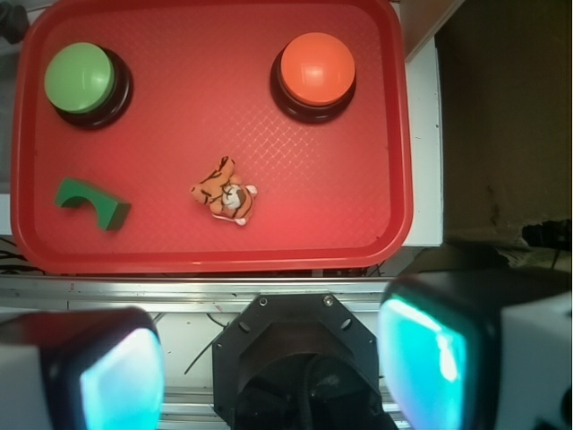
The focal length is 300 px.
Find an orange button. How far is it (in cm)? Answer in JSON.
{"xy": [315, 73], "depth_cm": 26.4}
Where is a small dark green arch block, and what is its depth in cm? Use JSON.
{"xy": [92, 202], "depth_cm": 28.7}
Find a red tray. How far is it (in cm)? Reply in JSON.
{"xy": [207, 99], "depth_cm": 29.4}
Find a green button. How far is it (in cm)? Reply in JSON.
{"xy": [83, 80], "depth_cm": 26.0}
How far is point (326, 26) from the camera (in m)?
0.30
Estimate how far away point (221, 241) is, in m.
0.29
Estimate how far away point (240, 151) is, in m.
0.29
